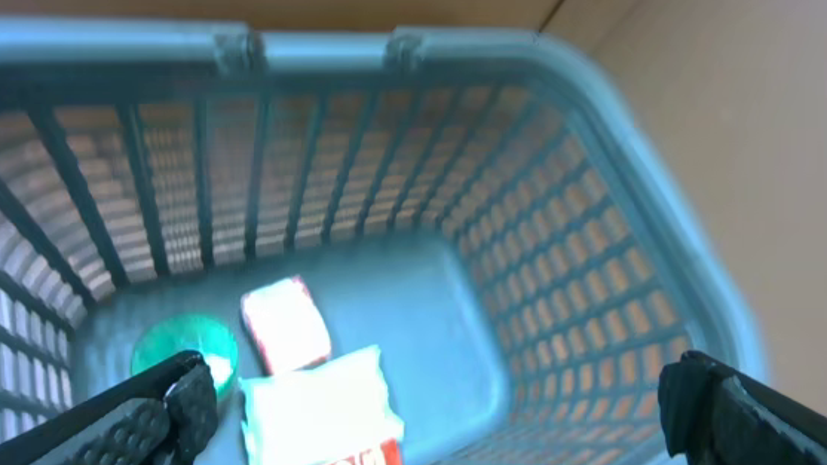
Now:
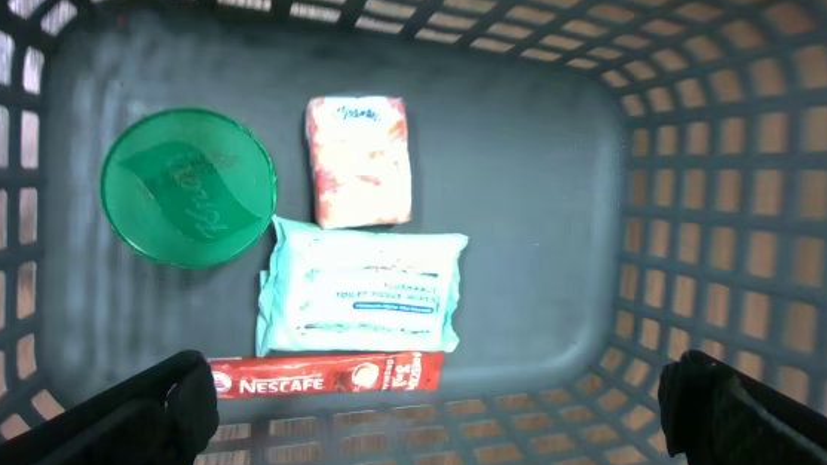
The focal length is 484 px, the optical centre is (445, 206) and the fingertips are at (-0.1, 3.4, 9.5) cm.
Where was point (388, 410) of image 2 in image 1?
out of view
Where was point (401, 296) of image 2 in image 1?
[346, 403]
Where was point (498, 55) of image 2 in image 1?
[349, 233]
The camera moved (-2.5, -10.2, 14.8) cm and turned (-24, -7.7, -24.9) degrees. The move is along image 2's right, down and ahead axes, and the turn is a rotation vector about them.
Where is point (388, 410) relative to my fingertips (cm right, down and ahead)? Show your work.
Match in image 1: out of view, so can't triangulate
Depth by eye ~ 29.6 cm
Right of the camera = (x - centre x) * depth / focal length = (388 - 445) * 29.6 / 484 = -3.5 cm
Down from the camera = (y - centre y) * depth / focal length = (410 - 206) * 29.6 / 484 = 12.5 cm
Offset = (right, down, depth) - fingertips = (-3.5, 12.5, 29.6) - (-0.1, 3.4, 9.5) = (-3.4, 9.1, 20.1) cm
Between the fingers? no
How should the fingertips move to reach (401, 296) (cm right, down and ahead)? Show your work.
Match in image 1: (346, 403)
Lens distortion: small
Corrected for the turn = (346, 403) rotated by (24, 7.7, 24.9) degrees = (389, 153)
Parallax in y = 153 - 296 = -143 px
Pixels from centre = 153 - 206 = -53 px
Depth = (focal length * move down - pixels from centre * move ahead) / parallax = (484 * (-10.2) - (-53) * 14.8) / (-143) = (-4936.8 - (-784.4)) / (-143) = -4152.4 / (-143) = 29.0 cm
Right of the camera = (x - centre x) * depth / focal length = (401 - 445) * 29.0 / 484 = -2.6 cm
Down from the camera = (y - centre y) * depth / focal length = (296 - 206) * 29.0 / 484 = 5.4 cm
Offset = (right, down, depth) - fingertips = (-2.6, 5.4, 29.0) - (-0.1, 3.4, 9.5) = (-2.5, 2.0, 19.5) cm
Between the fingers? no
